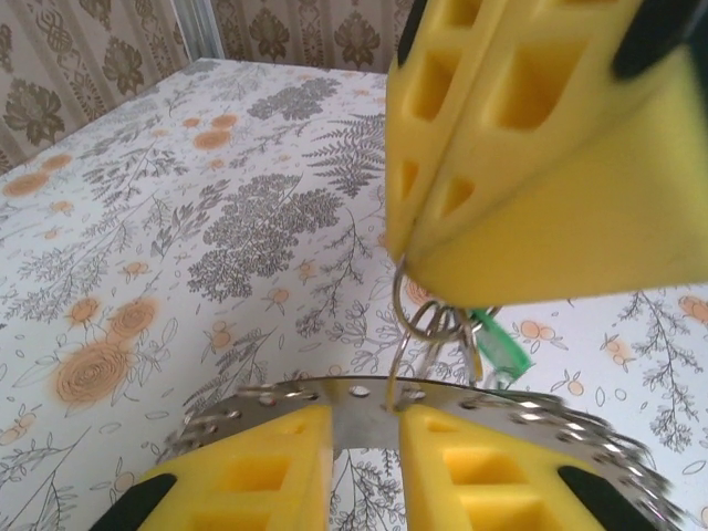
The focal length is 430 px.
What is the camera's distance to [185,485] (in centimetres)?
6.2

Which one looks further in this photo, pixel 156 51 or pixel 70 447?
pixel 156 51

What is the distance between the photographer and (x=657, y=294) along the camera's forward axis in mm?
275

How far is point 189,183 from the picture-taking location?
1.315ft

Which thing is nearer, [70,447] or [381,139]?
[70,447]

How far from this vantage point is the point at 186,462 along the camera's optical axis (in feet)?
0.221

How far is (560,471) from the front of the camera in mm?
63

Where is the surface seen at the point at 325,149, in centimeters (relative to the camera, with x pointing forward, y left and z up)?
(43.1, 3.2, 11.6)

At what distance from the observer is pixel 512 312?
27.3 centimetres

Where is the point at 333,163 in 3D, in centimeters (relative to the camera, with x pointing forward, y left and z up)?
(41.1, 2.3, 9.8)

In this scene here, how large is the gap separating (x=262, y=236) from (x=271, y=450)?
0.922 feet

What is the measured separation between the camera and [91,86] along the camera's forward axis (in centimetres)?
54.1

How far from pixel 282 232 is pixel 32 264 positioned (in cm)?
19.5

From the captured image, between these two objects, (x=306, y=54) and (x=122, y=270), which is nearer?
(x=122, y=270)

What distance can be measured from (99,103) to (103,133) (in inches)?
4.10

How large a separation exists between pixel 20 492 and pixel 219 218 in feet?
0.718

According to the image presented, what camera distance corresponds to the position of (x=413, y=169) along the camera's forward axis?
2.67 inches
